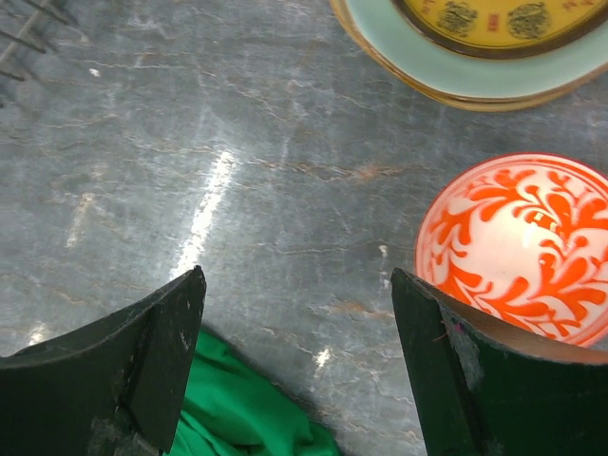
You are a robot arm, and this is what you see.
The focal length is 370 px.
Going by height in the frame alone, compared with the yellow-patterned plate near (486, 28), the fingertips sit lower.
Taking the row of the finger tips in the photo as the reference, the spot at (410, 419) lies below it.
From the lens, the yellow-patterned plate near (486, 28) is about 9 inches away.
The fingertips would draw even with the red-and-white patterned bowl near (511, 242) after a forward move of 3 inches.
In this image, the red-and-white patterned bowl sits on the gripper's right.
